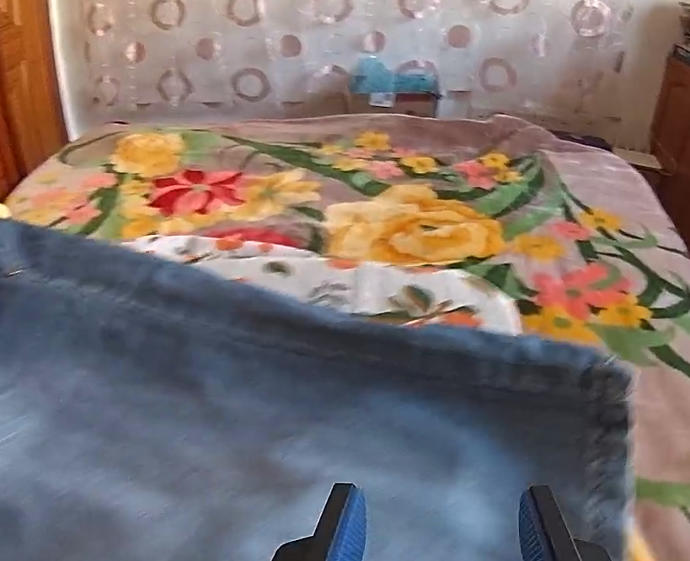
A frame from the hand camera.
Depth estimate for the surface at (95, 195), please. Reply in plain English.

Looks like 0.983 meters.

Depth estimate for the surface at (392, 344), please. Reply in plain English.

Looks like 0.212 meters.

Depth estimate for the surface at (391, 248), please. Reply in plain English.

Looks like 0.796 meters.

